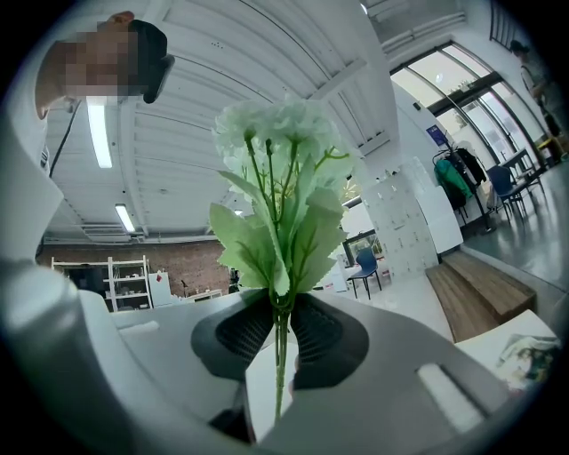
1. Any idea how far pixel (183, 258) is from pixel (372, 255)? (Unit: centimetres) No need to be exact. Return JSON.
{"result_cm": 522}
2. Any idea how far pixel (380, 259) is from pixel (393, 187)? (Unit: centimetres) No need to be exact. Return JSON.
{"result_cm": 160}
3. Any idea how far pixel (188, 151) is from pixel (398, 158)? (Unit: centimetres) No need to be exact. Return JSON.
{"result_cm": 395}
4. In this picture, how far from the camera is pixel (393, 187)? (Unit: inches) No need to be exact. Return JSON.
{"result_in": 82}
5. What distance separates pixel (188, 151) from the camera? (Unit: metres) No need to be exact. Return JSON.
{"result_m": 1.65}
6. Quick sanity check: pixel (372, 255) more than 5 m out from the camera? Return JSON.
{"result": false}
